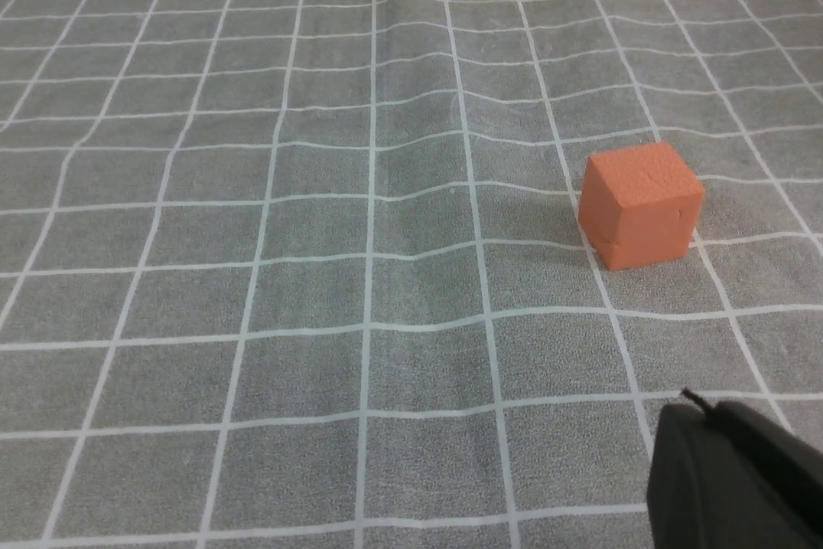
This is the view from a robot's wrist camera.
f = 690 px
> How wide does the orange cube measure? Give it in mm. Digits only.
52
